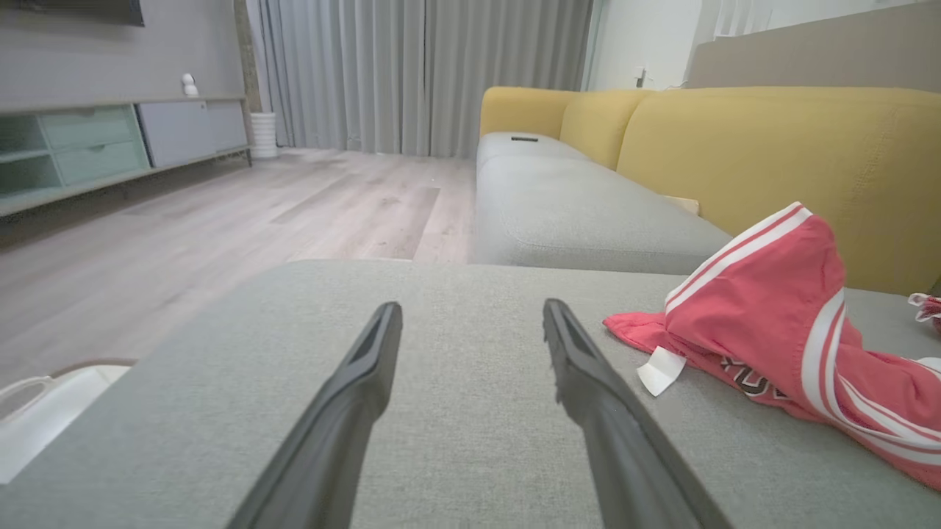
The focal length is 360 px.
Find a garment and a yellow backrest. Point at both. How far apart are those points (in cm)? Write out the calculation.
Garment: pixel (753, 320), depth ≈ 25.5 cm
Yellow backrest: pixel (750, 149), depth ≈ 85.7 cm
Difference across the image ≈ 59.5 cm
Depth difference = 85.7 - 25.5 = 60.2 cm
Straight-line distance = sqrt(difference across the image^2 + depth difference^2) = sqrt(59.5^2 + 60.2^2) = 84.6 cm
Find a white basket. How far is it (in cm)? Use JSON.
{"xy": [262, 118], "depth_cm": 294.2}
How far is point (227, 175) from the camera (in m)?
2.505
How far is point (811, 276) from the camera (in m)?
0.249
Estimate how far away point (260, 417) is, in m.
0.256
